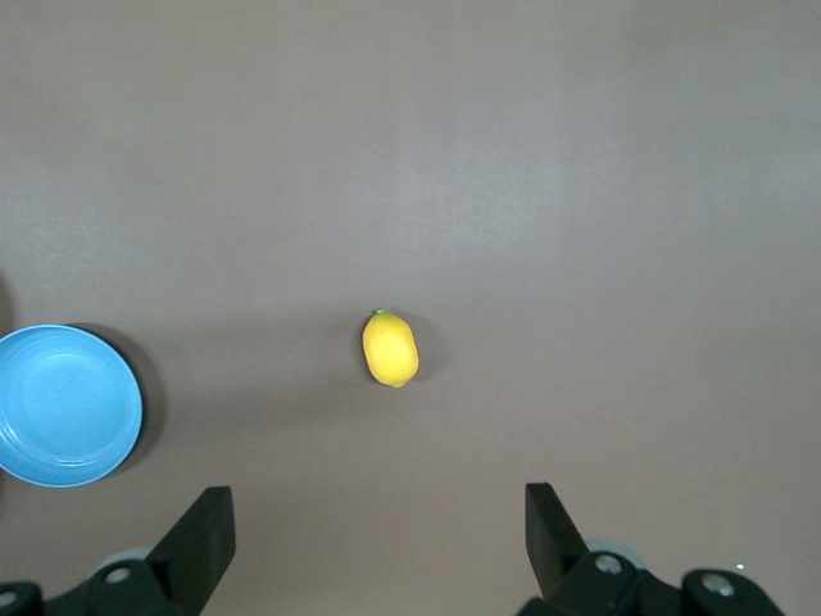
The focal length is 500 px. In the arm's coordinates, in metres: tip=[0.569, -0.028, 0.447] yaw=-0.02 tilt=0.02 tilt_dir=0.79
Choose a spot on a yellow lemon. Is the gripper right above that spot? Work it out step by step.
Yellow lemon: pixel (389, 345)
Going straight down, the gripper lands at: (395, 328)
Gap right in the image ≈ -0.007 m
Gap up in the image ≈ -0.018 m
Image right, in the arm's axes = (cos(yaw), sin(yaw)) = (cos(-0.02), sin(-0.02)) = (1.000, -0.020)
Image up, in the arm's axes = (-sin(yaw), cos(yaw)) = (0.020, 1.000)
Move = gap right * image right + gap up * image up = -0.007 * (1.000, -0.020) + (-0.018) * (0.020, 1.000) = (-0.007, -0.018) m
Target = tip + move = (0.569, -0.028) + (-0.007, -0.018) = (0.562, -0.046) m
Distance to move = sqrt((-0.007)^2 + (-0.018)^2) = 0.019 m
Lined up (within 0.02 m)? 0.019 < 0.02, so yes
